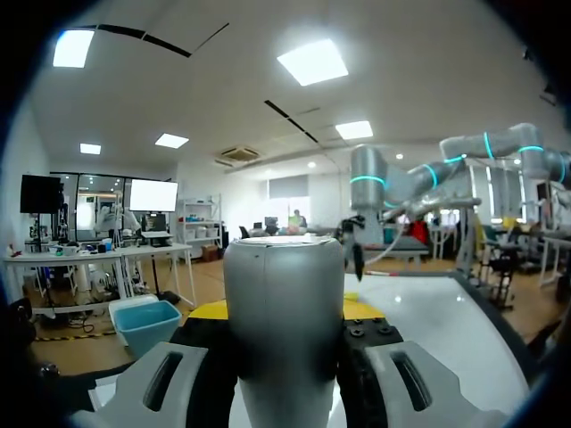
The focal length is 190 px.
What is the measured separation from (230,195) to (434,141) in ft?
17.957

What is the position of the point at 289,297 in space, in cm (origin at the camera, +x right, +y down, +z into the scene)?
(0.0, 2.7, 6.3)

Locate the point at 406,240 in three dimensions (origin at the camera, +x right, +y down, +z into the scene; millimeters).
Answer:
(1384, 235, 1938)

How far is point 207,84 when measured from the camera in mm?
1685

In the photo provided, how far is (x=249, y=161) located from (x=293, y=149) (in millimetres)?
1434

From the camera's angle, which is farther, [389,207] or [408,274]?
[408,274]

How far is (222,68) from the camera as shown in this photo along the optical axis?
4.797ft

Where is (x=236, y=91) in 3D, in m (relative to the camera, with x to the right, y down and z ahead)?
(-0.676, -1.650, 1.935)

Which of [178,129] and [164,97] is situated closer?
[164,97]

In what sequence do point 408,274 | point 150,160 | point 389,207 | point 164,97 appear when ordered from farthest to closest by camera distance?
point 150,160, point 164,97, point 408,274, point 389,207

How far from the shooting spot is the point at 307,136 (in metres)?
3.485

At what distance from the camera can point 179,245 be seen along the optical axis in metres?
1.836

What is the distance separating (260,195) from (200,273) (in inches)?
137.20

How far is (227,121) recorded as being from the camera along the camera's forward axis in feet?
8.799

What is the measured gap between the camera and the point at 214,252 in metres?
4.361

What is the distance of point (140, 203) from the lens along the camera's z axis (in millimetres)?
1612

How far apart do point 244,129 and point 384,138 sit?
2.758 metres

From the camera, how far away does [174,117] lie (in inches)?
87.93

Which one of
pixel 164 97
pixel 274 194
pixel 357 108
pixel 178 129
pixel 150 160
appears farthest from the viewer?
pixel 274 194

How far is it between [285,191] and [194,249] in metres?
3.004

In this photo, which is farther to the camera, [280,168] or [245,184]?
[245,184]

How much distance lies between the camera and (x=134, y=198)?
5.055 feet

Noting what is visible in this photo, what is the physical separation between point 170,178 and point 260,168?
8.277 ft
